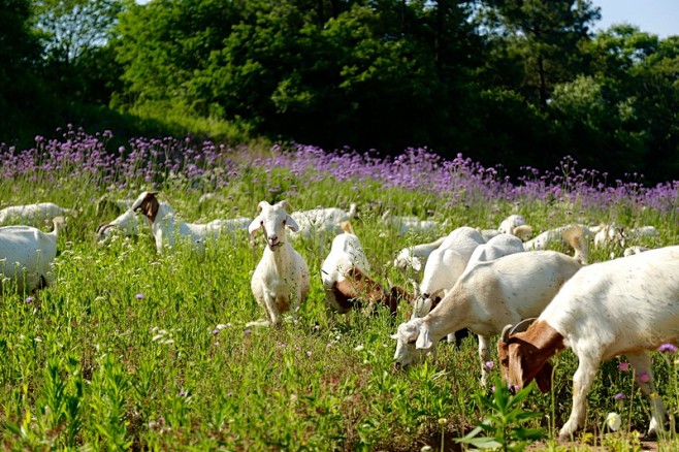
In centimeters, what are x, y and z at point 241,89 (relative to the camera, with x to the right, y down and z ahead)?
(-267, -375, 2320)

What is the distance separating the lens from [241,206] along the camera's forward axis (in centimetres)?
1197

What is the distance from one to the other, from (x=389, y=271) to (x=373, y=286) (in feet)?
6.10

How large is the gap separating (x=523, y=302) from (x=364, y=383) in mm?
1577

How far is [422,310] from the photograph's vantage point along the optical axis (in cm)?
653

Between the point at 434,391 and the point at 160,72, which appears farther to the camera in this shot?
the point at 160,72

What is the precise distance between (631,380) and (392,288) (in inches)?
87.0

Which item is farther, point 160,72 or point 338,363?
point 160,72

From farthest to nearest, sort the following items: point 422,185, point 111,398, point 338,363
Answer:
point 422,185 → point 338,363 → point 111,398

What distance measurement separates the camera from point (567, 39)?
34969 millimetres

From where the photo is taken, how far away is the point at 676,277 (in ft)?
17.0

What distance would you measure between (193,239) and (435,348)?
4.17 meters

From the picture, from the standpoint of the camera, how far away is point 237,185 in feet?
40.2

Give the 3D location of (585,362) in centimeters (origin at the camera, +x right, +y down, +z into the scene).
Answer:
(151, 84, 520)

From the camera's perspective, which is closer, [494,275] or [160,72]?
[494,275]

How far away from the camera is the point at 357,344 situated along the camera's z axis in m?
6.24

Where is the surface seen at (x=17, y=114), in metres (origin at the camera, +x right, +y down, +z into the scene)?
(-7.07, -2.45, 18.55)

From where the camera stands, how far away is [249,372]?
4.75 m

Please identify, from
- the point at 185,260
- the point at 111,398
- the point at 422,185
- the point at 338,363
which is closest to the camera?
the point at 111,398

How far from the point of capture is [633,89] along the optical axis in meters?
36.5

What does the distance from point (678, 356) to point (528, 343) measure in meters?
1.41

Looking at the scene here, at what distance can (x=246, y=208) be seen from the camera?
12180 millimetres

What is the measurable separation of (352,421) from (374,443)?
29 cm
